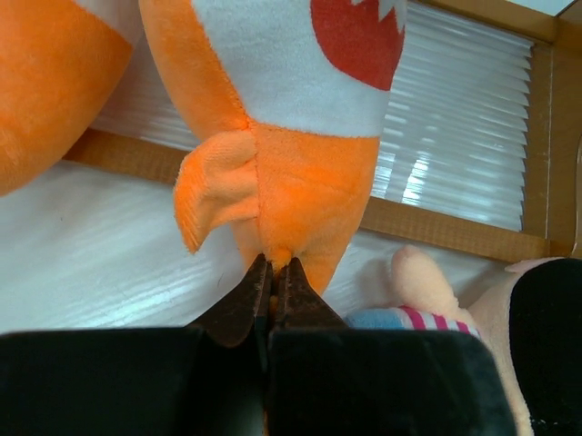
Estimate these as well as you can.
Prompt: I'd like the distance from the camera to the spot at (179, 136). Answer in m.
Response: 0.208 metres.

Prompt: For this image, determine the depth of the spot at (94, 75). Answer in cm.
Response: 14.5 centimetres or so.

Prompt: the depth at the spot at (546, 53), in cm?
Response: Close to 25.7 centimetres.

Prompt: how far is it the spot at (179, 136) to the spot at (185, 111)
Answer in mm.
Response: Roughly 90 millimetres.

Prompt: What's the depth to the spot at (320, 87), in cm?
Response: Depth: 11.8 centimetres.

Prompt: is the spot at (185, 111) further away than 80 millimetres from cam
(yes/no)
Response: yes

